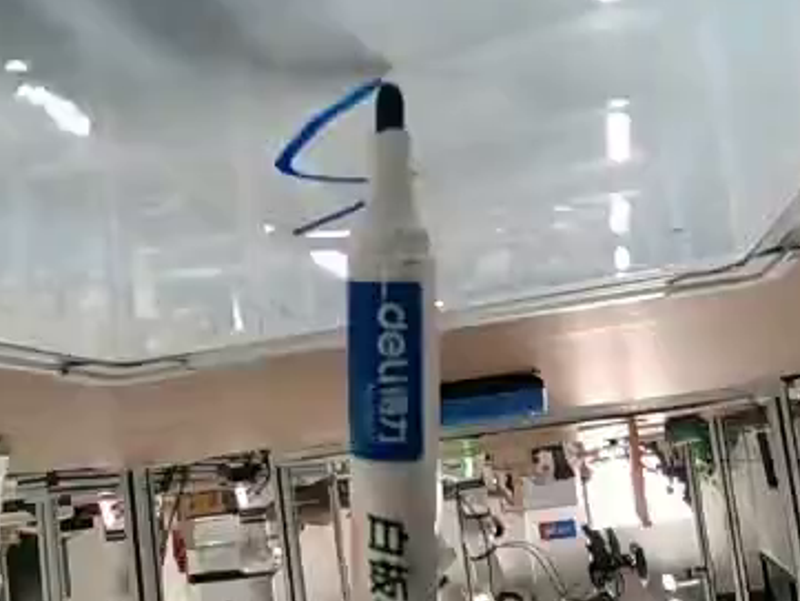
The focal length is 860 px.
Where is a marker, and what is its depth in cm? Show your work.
Position in the image: (391, 260)
Endpoints: (351, 487), (435, 487)
Apparent span = 435 - 351 = 84 px
Actual span ~ 1.3 cm
Distance from the camera = focal length * actual span / apparent span = 860 * 1.3 / 84 = 13.3 cm
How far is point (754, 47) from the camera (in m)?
0.15
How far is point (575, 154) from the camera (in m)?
0.19
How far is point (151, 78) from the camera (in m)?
0.13
